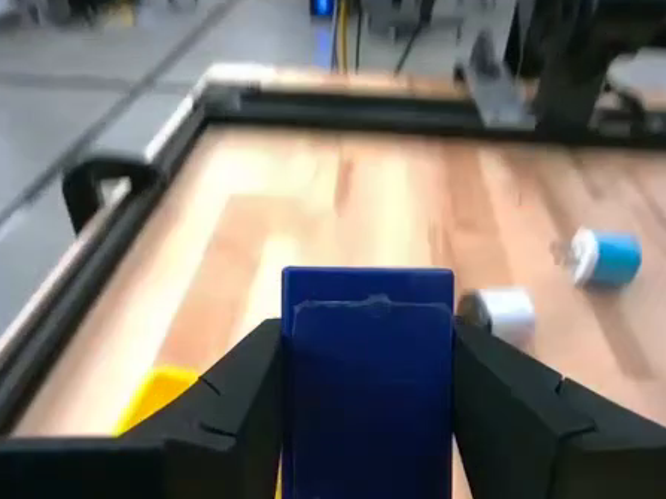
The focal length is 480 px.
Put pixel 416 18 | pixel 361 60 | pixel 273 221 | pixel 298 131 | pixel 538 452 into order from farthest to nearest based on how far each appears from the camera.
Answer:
pixel 416 18
pixel 361 60
pixel 298 131
pixel 273 221
pixel 538 452

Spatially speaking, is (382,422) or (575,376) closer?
(382,422)

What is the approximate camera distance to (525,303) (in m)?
0.28

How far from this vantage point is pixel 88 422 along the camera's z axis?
0.23 metres

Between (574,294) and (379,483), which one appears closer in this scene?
(379,483)

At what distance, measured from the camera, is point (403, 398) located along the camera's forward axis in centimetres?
8.7

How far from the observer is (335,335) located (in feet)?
0.28

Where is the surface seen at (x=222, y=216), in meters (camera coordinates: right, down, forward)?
(-0.087, -0.026, 0.378)

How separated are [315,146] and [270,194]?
9.1cm

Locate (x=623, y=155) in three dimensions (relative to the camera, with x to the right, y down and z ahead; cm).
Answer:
(28.2, -9.1, 47.1)

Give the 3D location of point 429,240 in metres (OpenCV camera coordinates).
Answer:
(0.072, -0.007, 0.363)

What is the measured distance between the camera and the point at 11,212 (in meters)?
1.80

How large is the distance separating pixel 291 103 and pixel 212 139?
0.326 feet

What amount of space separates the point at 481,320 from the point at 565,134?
0.29m

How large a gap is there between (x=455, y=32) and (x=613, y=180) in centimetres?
349.7

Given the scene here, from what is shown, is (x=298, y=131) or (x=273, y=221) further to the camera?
(x=298, y=131)

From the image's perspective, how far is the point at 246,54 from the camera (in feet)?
10.44

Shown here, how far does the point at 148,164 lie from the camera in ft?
1.23

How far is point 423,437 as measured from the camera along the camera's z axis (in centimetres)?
8.7

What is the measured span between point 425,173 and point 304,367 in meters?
0.37

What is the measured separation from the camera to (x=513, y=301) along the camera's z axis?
275 mm

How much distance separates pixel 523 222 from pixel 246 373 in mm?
351

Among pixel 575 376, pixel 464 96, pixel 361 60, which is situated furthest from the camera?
pixel 361 60
